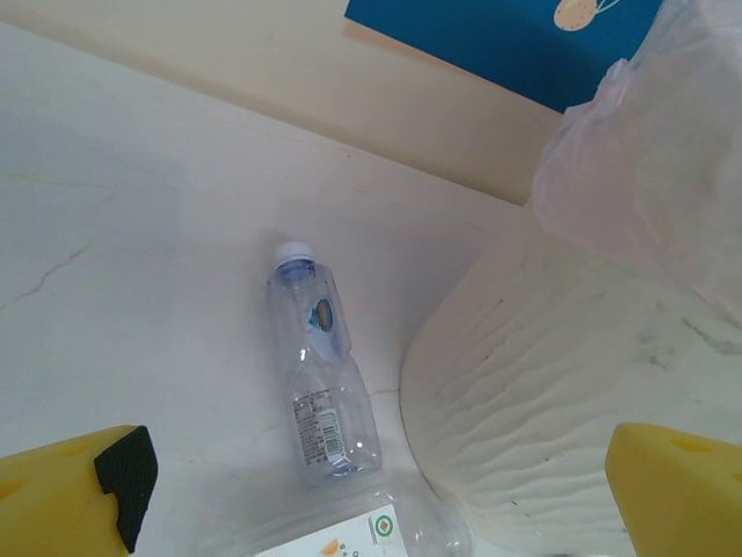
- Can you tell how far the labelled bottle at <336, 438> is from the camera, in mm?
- 282 mm
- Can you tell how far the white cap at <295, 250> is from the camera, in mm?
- 363 mm
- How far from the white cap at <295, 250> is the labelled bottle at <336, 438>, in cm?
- 15 cm
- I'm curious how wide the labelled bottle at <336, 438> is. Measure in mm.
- 50 mm
